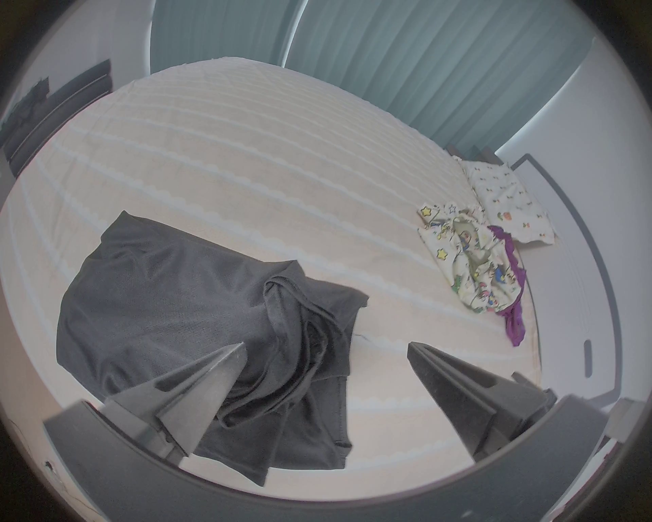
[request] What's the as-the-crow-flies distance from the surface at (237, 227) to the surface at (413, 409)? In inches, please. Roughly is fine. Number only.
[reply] 13
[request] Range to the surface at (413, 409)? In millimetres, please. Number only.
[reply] 179
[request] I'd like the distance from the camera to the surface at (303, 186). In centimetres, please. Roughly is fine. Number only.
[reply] 27
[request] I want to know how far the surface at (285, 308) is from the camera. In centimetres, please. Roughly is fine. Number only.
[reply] 15
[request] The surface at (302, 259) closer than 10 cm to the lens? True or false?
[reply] false
